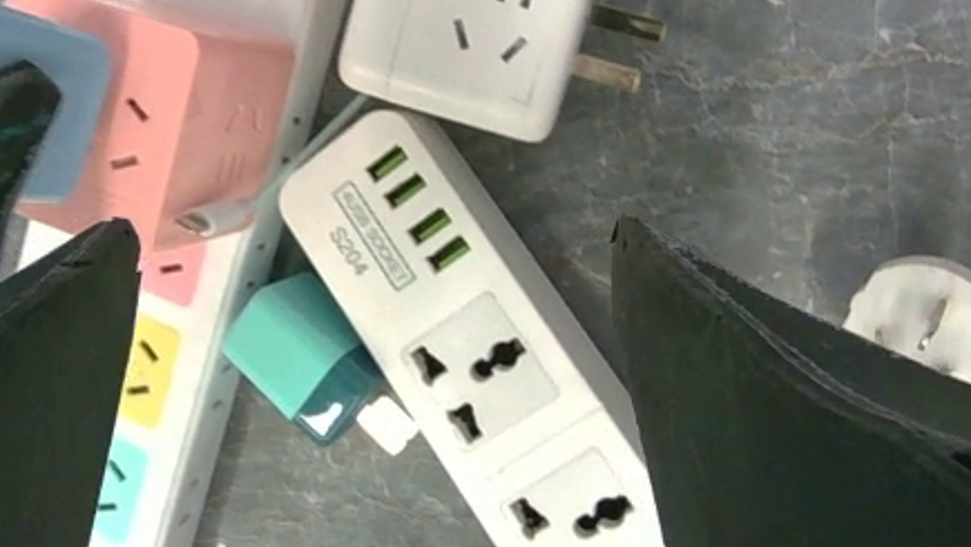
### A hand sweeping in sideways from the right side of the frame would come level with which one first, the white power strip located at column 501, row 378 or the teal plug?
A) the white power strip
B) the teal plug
A

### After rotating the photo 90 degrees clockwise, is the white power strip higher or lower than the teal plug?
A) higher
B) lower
B

